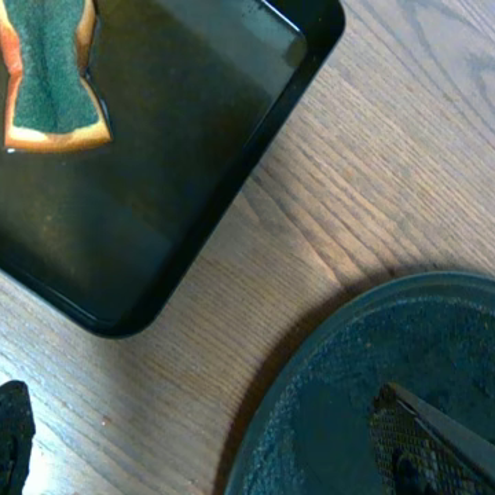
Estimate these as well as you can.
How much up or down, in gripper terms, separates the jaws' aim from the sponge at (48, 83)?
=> up: 1.8 inches
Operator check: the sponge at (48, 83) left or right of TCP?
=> left
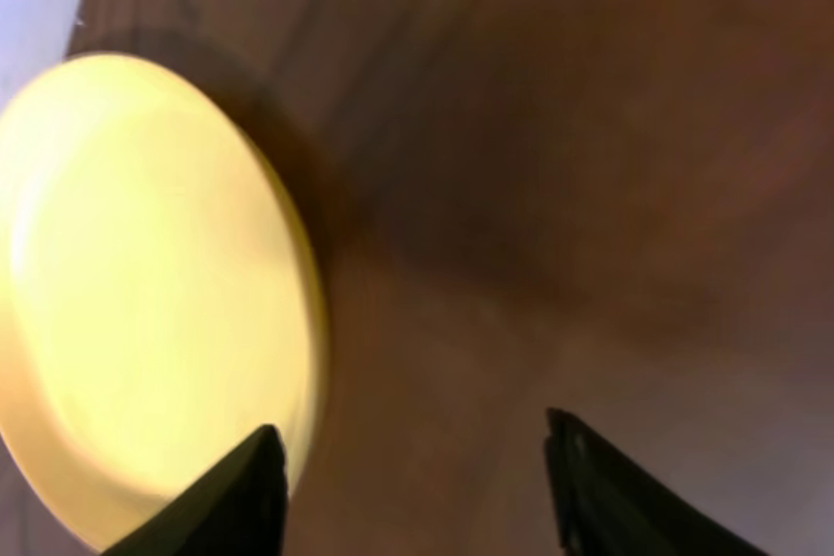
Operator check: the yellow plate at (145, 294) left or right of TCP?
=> left
